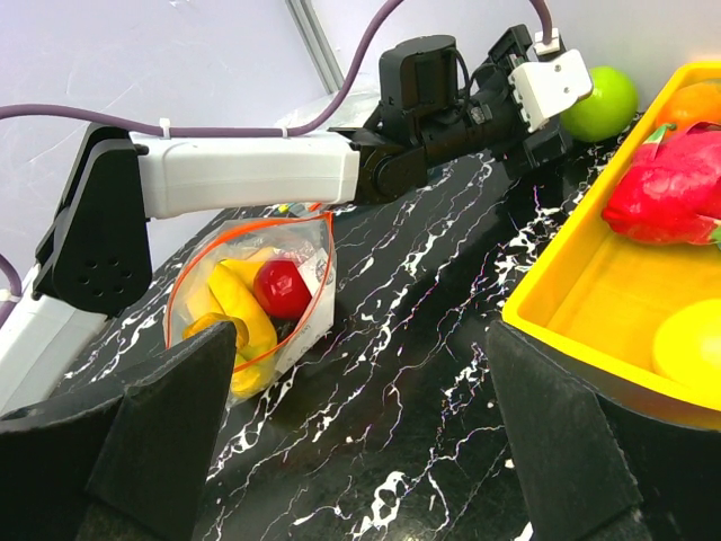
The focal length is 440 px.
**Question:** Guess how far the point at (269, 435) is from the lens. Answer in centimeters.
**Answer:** 42.3 cm

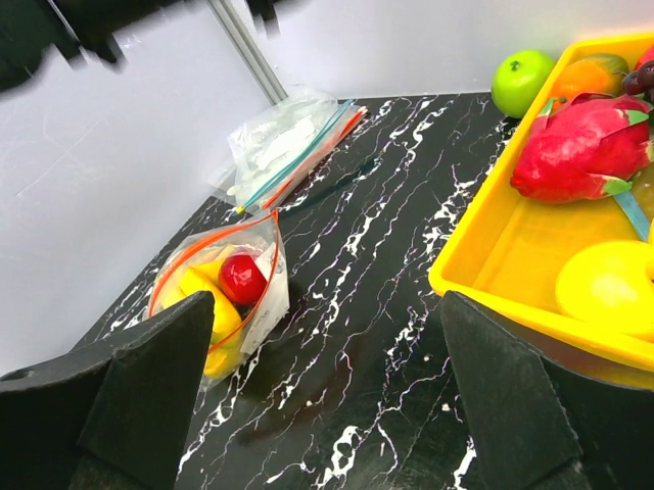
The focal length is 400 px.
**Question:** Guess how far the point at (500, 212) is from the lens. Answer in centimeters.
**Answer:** 41.0 cm

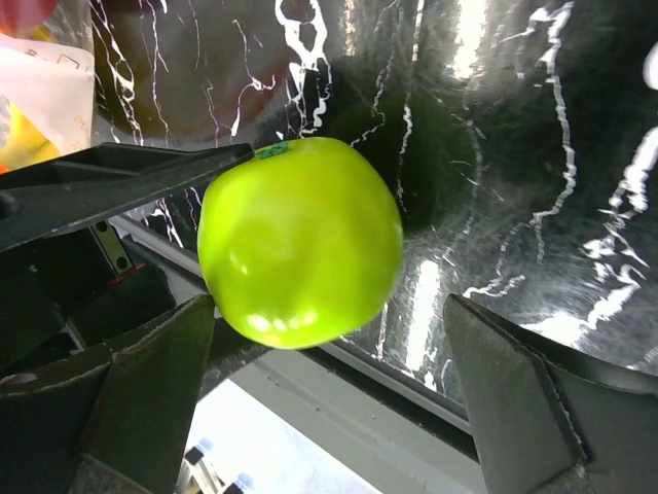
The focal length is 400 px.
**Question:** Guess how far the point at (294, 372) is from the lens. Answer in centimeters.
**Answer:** 32.1 cm

